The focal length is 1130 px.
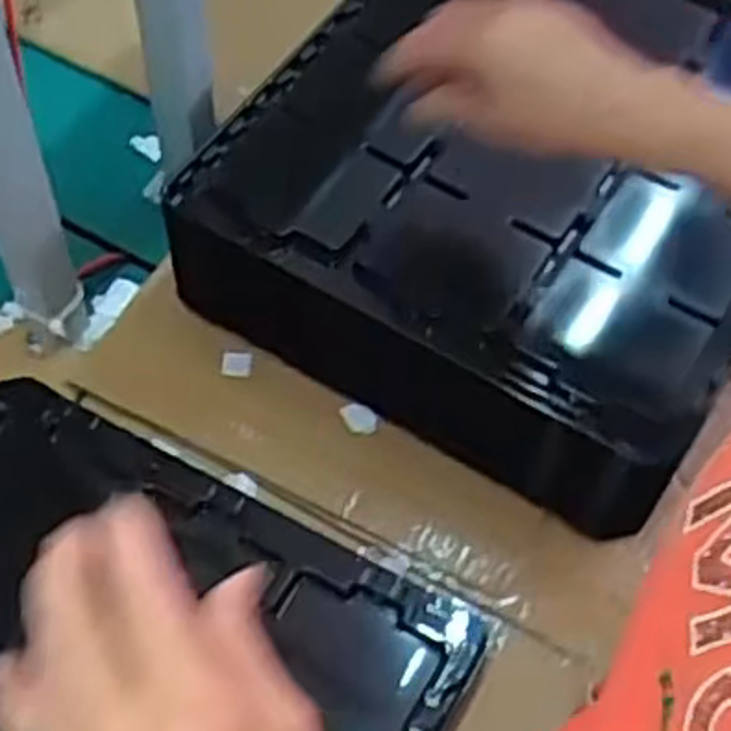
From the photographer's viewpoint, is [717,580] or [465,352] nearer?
[717,580]

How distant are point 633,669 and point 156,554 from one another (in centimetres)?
15.7

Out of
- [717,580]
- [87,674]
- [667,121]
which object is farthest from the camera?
[667,121]

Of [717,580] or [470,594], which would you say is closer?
[717,580]

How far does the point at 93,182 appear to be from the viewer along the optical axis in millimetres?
841

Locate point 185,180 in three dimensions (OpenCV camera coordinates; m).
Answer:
(-0.111, -0.114, 0.713)

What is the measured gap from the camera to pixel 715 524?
31.1 centimetres

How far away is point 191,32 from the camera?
29.19 inches

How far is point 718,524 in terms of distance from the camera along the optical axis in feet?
1.018

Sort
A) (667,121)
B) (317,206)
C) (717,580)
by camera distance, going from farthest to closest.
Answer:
(317,206) → (667,121) → (717,580)

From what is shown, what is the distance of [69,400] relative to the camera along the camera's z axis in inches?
28.19

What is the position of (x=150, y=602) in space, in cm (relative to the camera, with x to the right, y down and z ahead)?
(-6.9, 7.6, 35.9)

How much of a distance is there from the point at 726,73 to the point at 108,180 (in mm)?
446

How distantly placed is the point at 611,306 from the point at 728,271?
7.2cm

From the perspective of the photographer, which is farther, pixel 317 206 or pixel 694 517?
pixel 317 206

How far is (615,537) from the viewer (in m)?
0.700

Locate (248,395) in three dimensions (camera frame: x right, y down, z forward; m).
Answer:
(-0.077, 0.020, 0.747)

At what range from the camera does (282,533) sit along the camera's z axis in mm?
659

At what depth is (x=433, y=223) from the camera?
2.296ft

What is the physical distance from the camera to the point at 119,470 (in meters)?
0.686

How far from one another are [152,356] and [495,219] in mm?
245

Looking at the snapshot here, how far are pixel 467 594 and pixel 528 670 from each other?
0.058 meters

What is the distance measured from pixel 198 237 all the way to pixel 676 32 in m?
0.370
